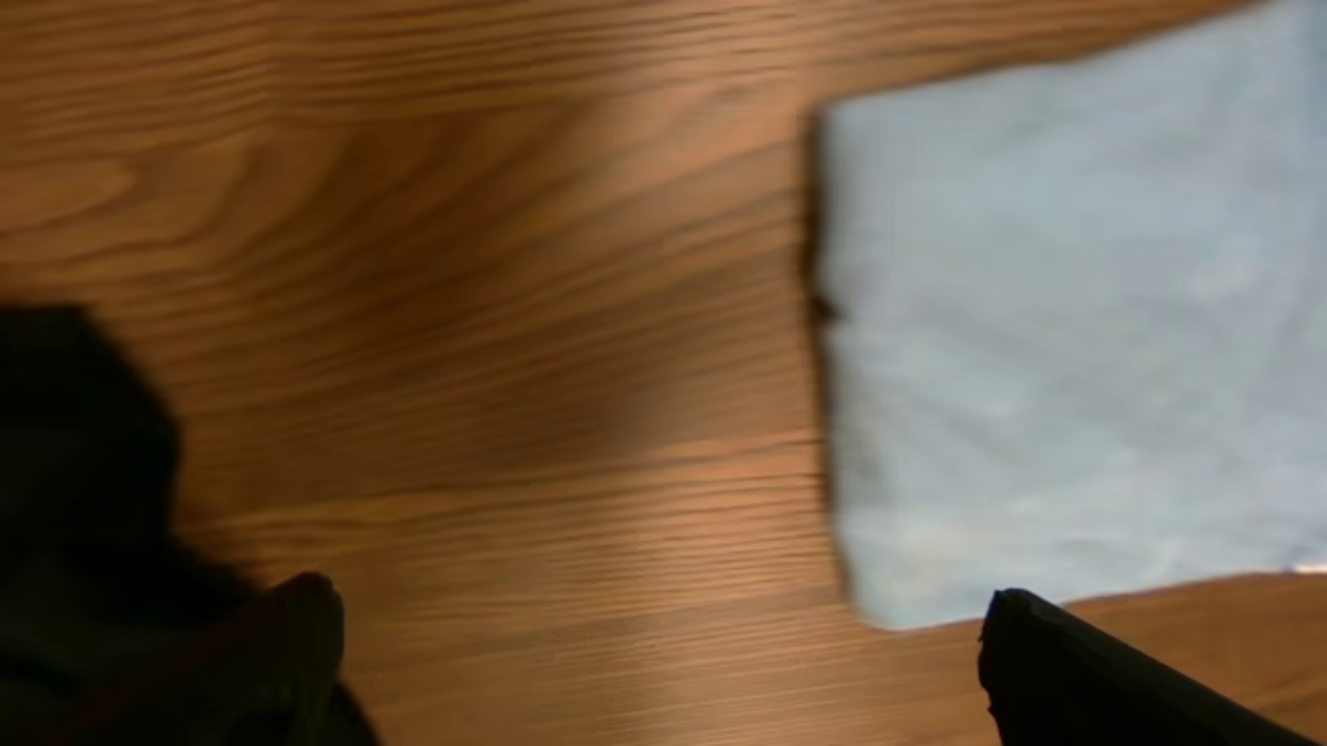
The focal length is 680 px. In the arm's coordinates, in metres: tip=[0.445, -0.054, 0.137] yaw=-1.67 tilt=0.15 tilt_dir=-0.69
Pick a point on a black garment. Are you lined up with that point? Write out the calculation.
Black garment: at (135, 604)
Spot straight below the gripper: (630, 335)
Offset right in the image ≈ -0.163 m
Offset up in the image ≈ -0.081 m
Image right, in the arm's axes = (cos(yaw), sin(yaw)) = (cos(-1.67), sin(-1.67)) = (-0.099, -0.995)
Image up, in the arm's axes = (-sin(yaw), cos(yaw)) = (0.995, -0.099)
Move = offset right × image right + offset up × image up = -0.163 × (-0.099, -0.995) + (-0.081) × (0.995, -0.099) = (-0.064, 0.170) m
Target = tip + move = (0.445, -0.054) + (-0.064, 0.170) = (0.381, 0.116) m
Length of the move = √((-0.064)² + 0.170²) = 0.182 m
Lined up (within 0.02 m)? 0.182 ≥ 0.02, so no
